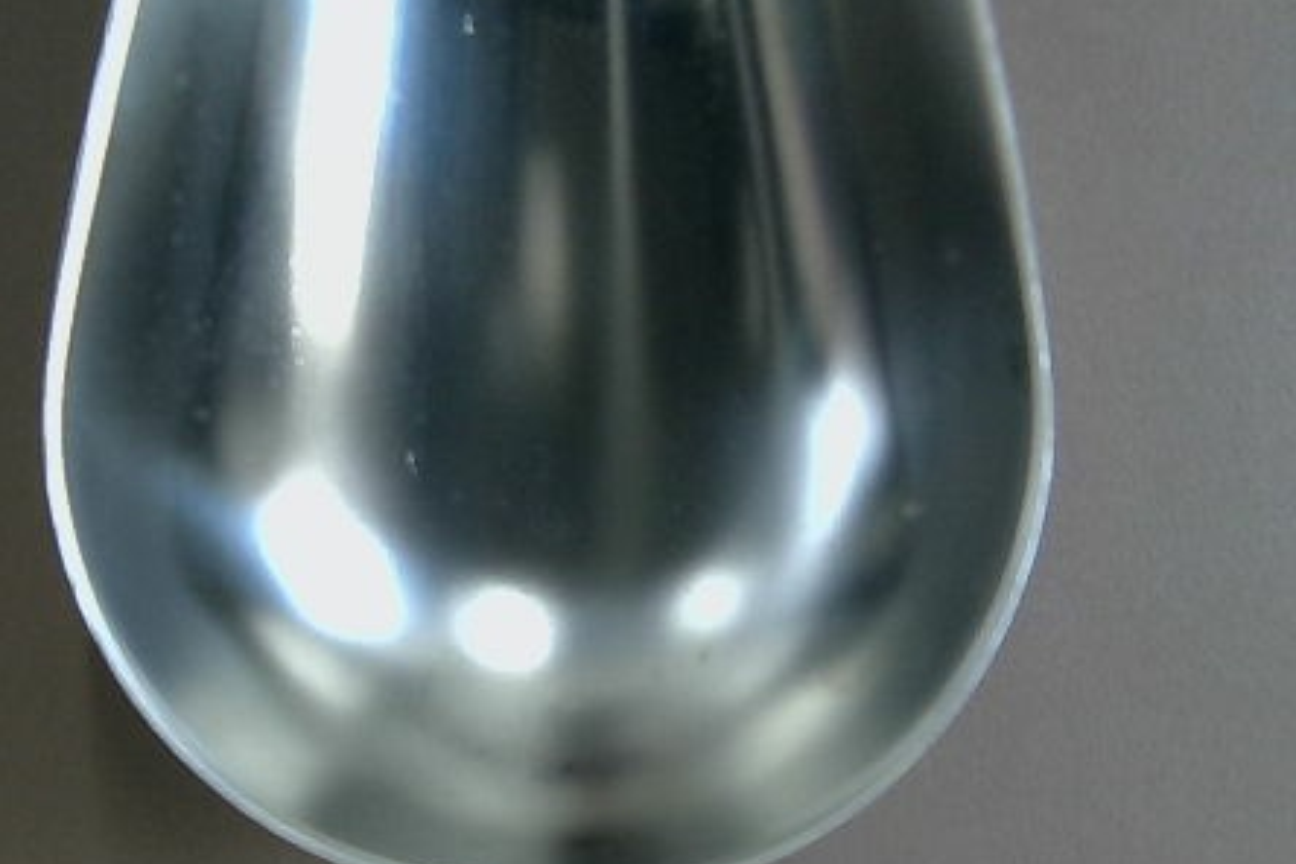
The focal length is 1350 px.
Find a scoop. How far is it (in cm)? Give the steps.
Position in the image: (550, 418)
Edges: (89, 621), (1005, 621)
Size in pixels = 1005 - 89 = 916 px
Physical size ~ 9.3 cm
Distance from the camera = focal length * physical size / size in pixels = 1350 * 9.3 / 916 = 13.7 cm
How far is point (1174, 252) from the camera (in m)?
0.170
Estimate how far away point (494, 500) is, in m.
0.142
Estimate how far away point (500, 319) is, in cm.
14.1
